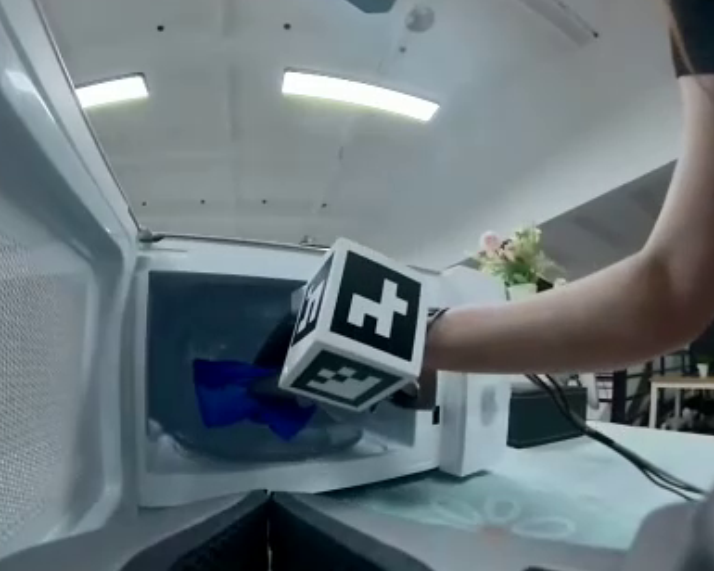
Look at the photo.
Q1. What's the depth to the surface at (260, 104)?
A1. 9.9ft

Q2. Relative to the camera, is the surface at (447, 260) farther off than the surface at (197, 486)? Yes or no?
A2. Yes

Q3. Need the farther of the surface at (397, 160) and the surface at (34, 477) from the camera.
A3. The surface at (397, 160)

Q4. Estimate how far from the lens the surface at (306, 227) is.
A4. 19.1ft

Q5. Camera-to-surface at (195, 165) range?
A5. 12.0ft

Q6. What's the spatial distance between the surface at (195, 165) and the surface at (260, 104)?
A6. 4.7ft

